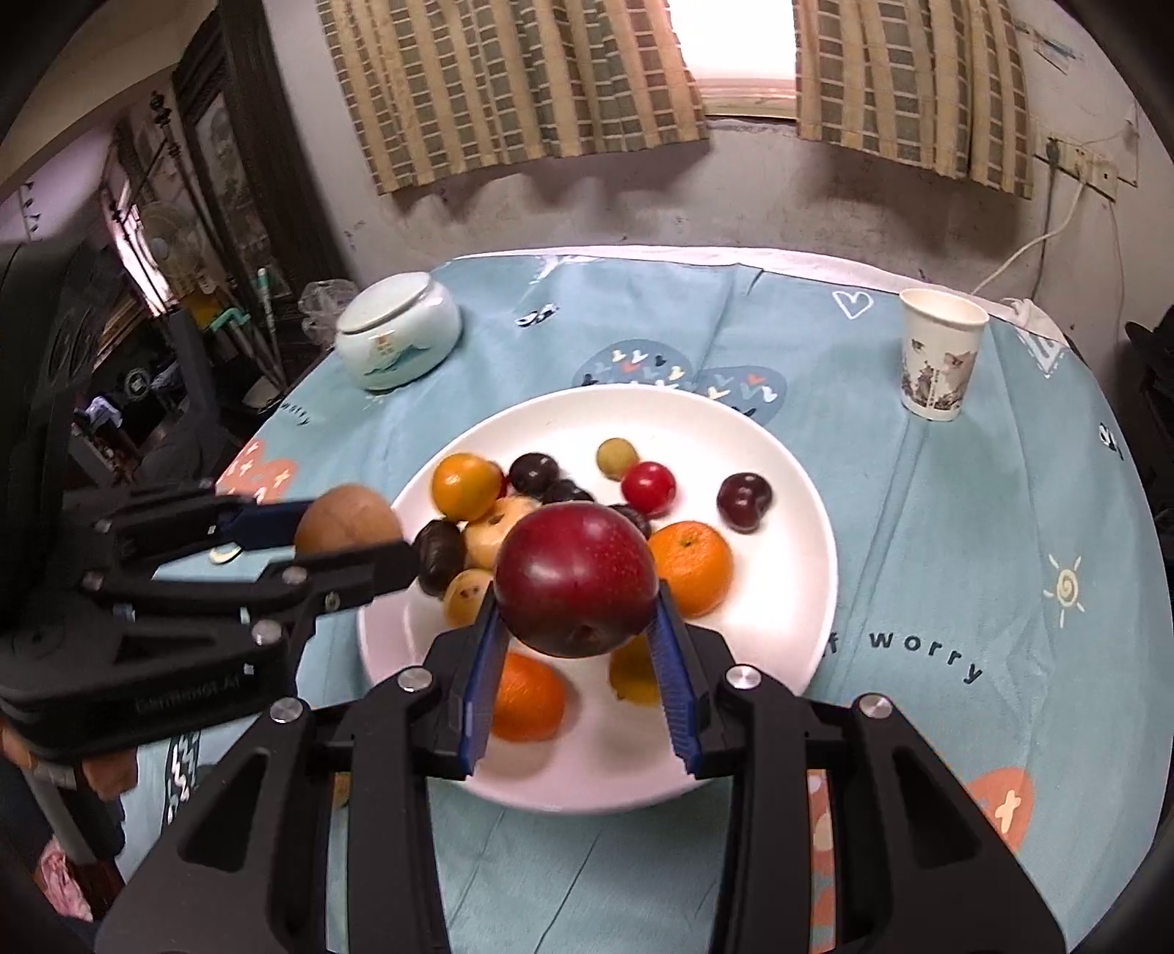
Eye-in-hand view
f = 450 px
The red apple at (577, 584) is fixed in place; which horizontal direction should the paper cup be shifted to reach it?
left
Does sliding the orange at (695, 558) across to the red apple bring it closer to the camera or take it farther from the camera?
closer
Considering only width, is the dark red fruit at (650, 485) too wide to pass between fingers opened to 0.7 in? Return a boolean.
true
